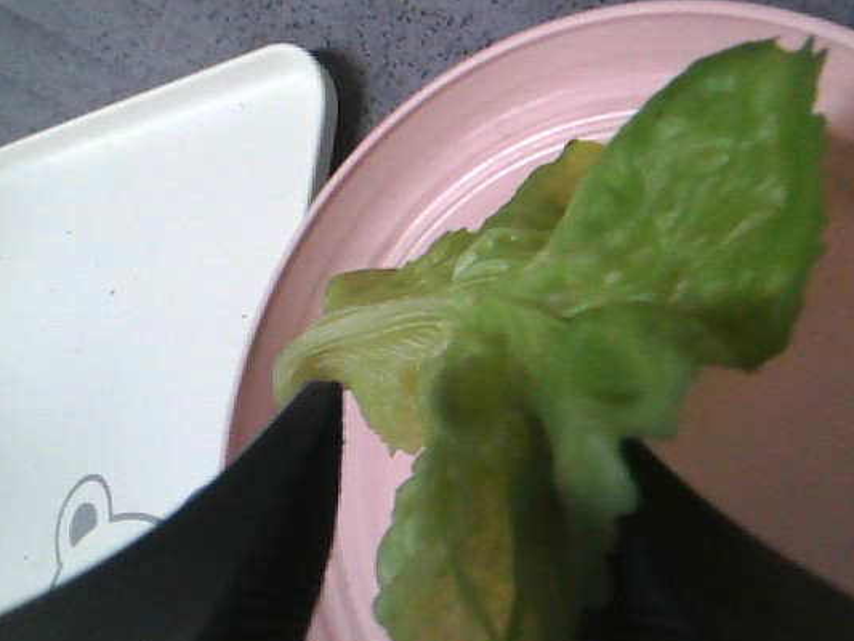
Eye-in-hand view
The approach depth from the fingertips to the pink plate is about 0.024 metres.
The alignment correction needed for the lettuce in the gripper's frame is 0.014 metres right and 0.021 metres up.
Taken left-right from the claw, the pink plate is located 0.072 metres right.
Looking through the camera, the lettuce is about 0.107 metres away.
